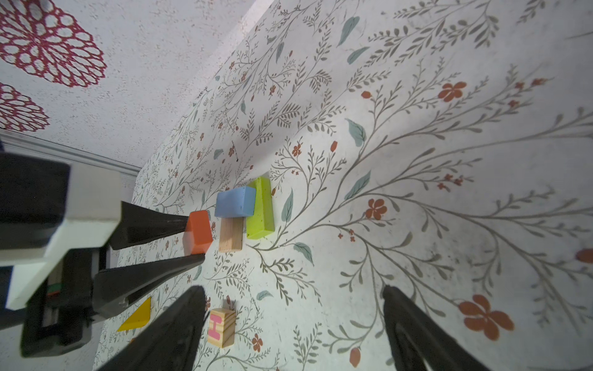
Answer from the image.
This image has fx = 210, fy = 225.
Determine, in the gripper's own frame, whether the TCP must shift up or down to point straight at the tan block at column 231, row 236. Move the gripper down.
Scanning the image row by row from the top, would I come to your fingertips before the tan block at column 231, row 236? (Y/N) N.
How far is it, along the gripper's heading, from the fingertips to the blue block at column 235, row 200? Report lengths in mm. About 134 mm.
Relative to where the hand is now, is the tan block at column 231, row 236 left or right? The answer is left.
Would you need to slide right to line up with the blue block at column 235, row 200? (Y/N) N
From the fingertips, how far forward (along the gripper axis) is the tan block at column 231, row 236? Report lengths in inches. 5.2 in or so.
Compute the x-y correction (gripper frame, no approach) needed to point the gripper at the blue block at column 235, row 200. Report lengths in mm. Shift 63 mm left and 34 mm down.
